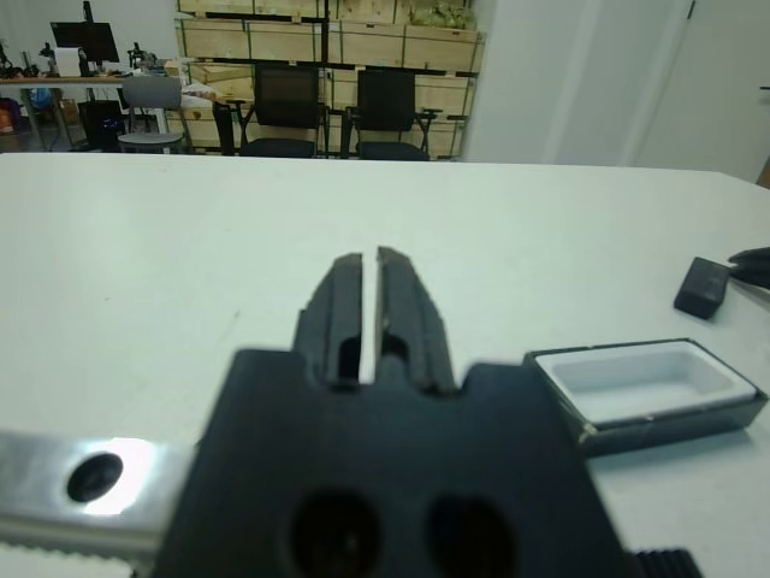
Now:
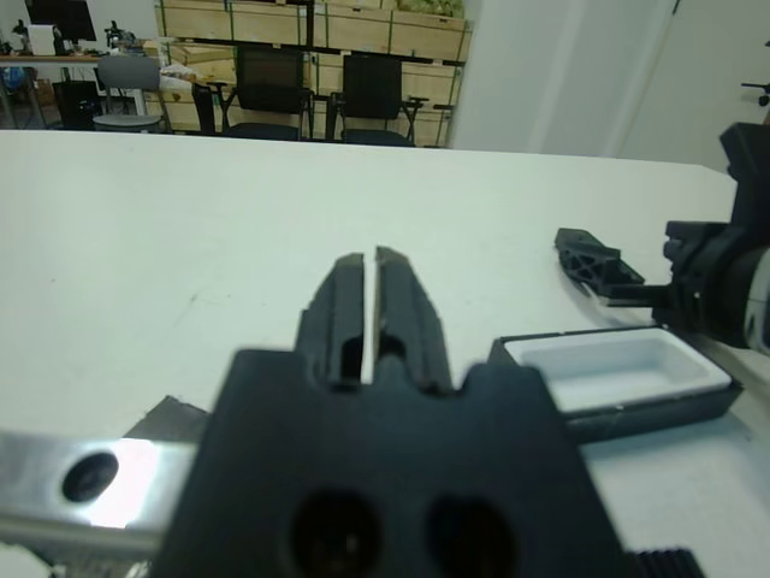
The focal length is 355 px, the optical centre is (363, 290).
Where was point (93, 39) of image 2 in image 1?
[116, 60]
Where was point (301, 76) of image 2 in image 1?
[316, 92]
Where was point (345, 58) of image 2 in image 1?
[360, 73]
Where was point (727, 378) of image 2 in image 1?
[752, 389]
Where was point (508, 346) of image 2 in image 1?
[539, 360]
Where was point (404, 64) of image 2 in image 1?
[418, 77]
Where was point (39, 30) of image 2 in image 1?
[65, 53]
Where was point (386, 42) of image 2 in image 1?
[400, 56]
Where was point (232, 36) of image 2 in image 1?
[250, 55]
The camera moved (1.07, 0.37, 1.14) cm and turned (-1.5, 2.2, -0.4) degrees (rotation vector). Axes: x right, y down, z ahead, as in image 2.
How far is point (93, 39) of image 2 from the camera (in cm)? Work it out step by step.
Same point in image 1: (116, 60)
Lens distortion: small
Corrected for the turn = (116, 60) rotated by (1.5, -2.2, 0.4) degrees = (92, 38)
Parallax in x = 92 - 93 = -1 px, too small to triangulate
Estimated depth ≈ 281.8 cm
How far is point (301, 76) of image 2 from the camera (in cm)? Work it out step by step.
Same point in image 1: (316, 92)
Lens distortion: small
Corrected for the turn = (316, 92) rotated by (1.5, -2.2, 0.4) degrees = (303, 78)
Parallax in x = 303 - 301 = 2 px, too small to triangulate
Estimated depth ≈ 228.5 cm
